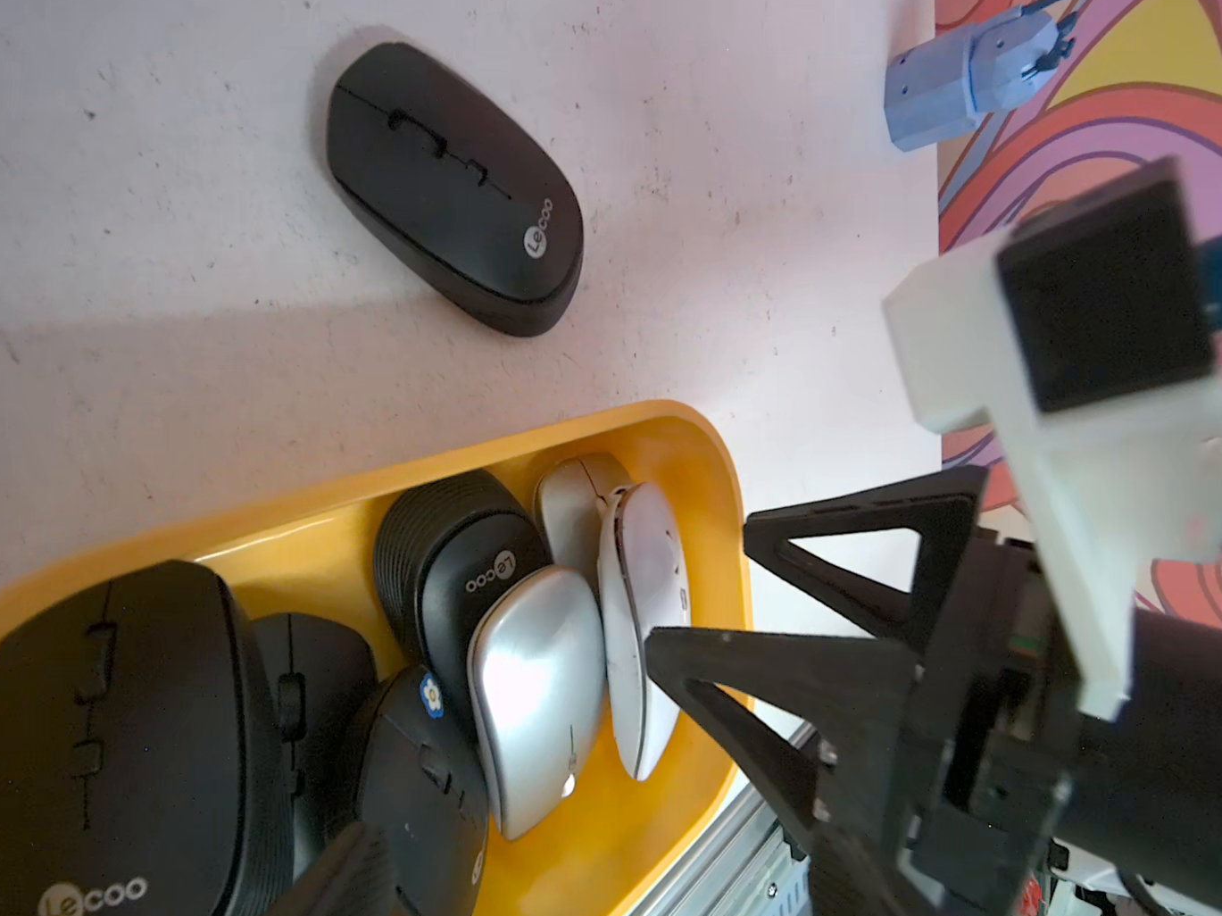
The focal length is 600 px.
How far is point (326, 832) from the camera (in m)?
0.158
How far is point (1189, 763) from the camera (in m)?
0.129
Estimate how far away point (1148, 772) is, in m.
0.131
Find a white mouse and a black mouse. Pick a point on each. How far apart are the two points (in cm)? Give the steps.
White mouse: pixel (644, 571), depth ≈ 22.5 cm
Black mouse: pixel (460, 192), depth ≈ 19.0 cm
Offset across the image ≈ 13.1 cm
Depth offset = 22.5 - 19.0 = 3.5 cm
Distance = √(offset across the image² + depth offset²) = √(13.1² + 3.5²) = 13.6 cm
